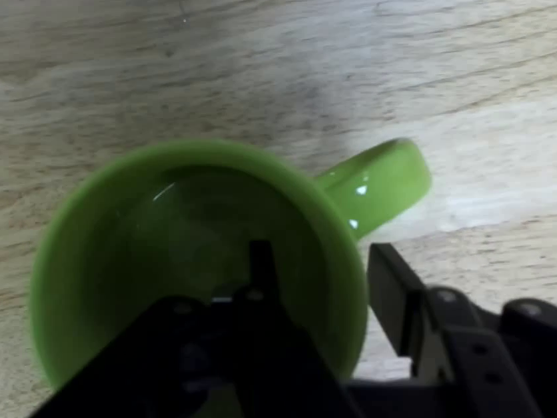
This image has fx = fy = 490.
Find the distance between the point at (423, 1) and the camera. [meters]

The depth is 0.216 meters.

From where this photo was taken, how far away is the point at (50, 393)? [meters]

Roughly 0.213 meters from the viewpoint.

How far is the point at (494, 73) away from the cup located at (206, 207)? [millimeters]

Looks like 136 millimeters.

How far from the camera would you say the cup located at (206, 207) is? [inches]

Looks like 8.2 inches.

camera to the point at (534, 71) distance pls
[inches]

The depth is 8.7 inches.

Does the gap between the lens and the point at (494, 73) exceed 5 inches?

Yes

